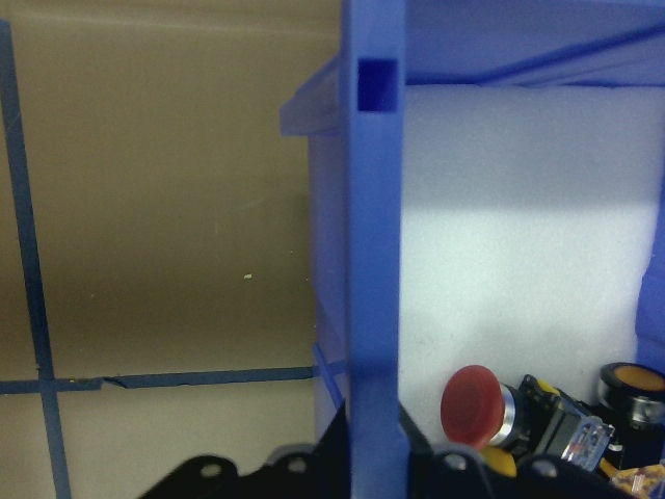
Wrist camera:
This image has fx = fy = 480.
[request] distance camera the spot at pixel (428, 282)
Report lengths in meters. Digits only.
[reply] 0.238
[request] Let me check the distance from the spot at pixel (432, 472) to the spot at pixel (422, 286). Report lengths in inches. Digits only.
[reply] 5.2
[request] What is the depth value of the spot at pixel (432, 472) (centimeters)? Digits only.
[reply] 11.1
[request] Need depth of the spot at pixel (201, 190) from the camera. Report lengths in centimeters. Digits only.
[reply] 31.0
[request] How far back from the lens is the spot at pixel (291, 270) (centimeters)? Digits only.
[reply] 33.2
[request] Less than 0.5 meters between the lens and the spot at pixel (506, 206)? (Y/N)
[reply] Y.
